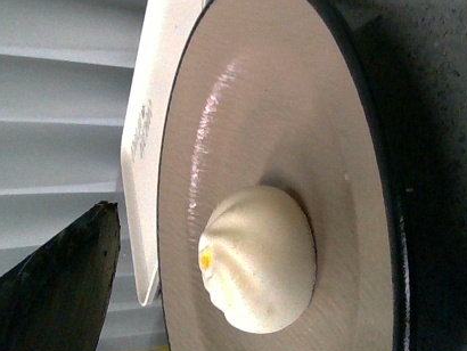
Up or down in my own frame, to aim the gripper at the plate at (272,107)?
Down.
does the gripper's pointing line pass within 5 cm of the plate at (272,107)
Yes.
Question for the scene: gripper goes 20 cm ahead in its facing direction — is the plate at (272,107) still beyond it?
No.
